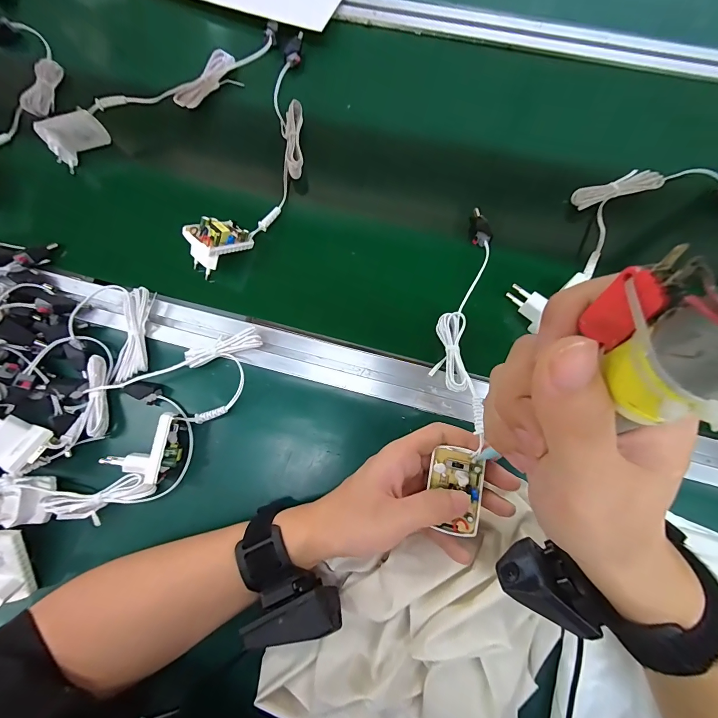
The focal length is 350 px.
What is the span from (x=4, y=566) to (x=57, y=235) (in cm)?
37.1

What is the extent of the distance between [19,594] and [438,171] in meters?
0.631

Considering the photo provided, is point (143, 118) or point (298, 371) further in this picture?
point (143, 118)

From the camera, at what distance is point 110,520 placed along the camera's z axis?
0.312 meters

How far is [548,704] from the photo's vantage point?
27.2cm

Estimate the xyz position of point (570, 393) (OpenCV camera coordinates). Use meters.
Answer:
(0.064, 0.011, 0.105)

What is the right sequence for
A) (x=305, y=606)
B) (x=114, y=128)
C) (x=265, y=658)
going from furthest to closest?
1. (x=114, y=128)
2. (x=265, y=658)
3. (x=305, y=606)

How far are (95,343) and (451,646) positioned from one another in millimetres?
395

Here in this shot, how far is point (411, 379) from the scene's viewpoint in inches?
13.22

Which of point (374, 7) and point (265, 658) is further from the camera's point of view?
point (374, 7)

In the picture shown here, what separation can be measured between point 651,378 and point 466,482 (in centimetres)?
17.7

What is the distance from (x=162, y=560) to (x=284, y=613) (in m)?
0.099

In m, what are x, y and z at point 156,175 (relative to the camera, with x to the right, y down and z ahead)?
(-0.269, -0.243, 0.460)

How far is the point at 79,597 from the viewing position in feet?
0.813

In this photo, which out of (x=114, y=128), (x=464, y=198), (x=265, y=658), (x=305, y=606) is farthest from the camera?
(x=464, y=198)

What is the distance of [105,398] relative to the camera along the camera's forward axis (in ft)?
1.079

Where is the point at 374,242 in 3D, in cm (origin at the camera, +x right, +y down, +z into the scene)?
(2.2, -16.9, 50.3)

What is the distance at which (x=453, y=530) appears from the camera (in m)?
0.250

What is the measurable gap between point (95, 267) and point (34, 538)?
335 millimetres

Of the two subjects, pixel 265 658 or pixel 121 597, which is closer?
pixel 121 597

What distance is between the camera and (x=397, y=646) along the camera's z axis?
10.10 inches

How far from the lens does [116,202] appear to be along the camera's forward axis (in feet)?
1.507

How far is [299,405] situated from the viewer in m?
0.328
